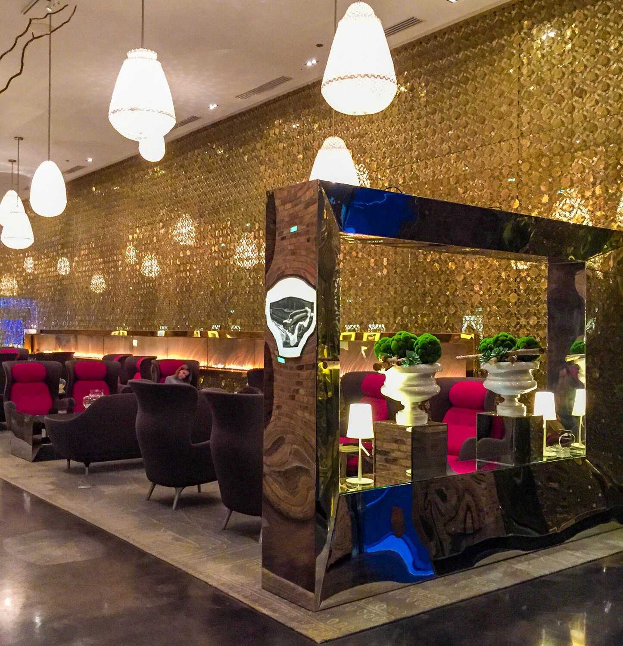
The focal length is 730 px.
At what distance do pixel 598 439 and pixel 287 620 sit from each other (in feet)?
9.22

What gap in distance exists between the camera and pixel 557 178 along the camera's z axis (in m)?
6.68

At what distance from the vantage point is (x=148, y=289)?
13375 mm

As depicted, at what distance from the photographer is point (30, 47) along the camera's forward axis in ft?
27.8

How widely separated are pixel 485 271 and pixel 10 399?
5712 mm

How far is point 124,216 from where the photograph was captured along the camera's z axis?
1430 cm

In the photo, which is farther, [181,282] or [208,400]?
[181,282]

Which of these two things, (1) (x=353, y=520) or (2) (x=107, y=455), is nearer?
(1) (x=353, y=520)

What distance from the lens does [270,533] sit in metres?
3.93

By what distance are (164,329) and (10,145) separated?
14.2 ft

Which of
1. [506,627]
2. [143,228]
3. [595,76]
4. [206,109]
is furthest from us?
[143,228]

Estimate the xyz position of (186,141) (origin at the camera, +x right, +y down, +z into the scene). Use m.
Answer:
(-2.12, -3.07, 12.41)

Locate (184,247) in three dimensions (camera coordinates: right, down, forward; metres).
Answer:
(-2.15, -1.27, 12.43)

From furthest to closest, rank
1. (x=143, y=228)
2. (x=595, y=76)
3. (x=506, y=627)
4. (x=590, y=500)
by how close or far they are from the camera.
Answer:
1. (x=143, y=228)
2. (x=595, y=76)
3. (x=590, y=500)
4. (x=506, y=627)

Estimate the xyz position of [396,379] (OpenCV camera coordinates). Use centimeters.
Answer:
(49, 33, 425)

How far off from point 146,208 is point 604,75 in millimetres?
9174

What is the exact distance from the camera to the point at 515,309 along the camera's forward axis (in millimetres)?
7004

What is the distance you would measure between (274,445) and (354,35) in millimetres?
2521

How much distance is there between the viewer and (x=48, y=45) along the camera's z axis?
832cm

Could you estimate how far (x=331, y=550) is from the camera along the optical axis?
3637mm

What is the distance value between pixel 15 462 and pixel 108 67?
4.88 m

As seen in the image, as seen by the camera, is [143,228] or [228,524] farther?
[143,228]

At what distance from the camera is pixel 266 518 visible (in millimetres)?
3969
